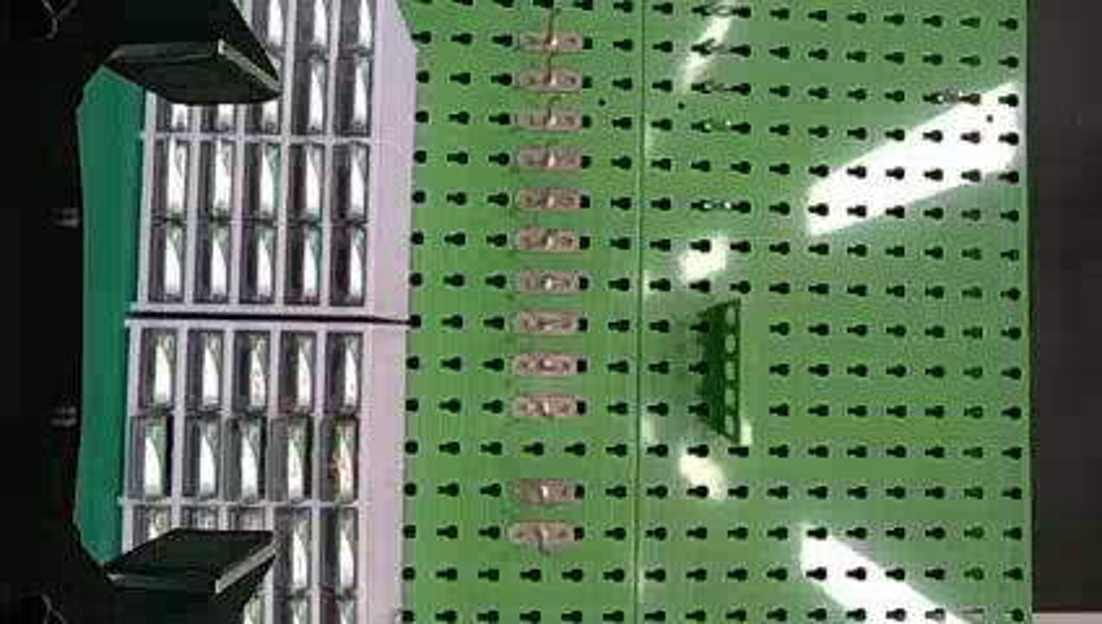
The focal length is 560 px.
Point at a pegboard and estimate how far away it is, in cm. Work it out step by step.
Position in the image: (786, 139)
Edge pixels: (415, 312), (1024, 309)
Size in pixels = sqrt((1024 - 415)^2 + (312 - 309)^2) = 609 px
Real size: about 75.2 cm
Distance from the camera = focal length * real size / size in pixels = 560 * 75.2 / 609 = 69.1 cm
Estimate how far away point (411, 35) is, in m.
0.683
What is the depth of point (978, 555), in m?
0.681
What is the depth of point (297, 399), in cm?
50.5
